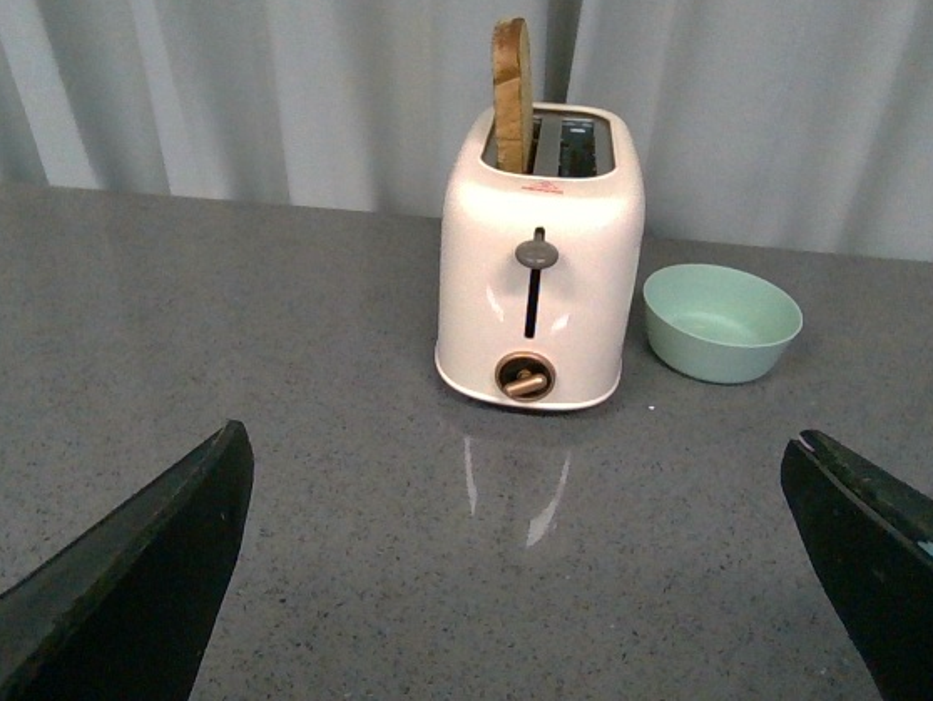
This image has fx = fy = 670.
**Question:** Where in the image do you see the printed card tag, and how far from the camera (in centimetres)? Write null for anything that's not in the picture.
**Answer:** null

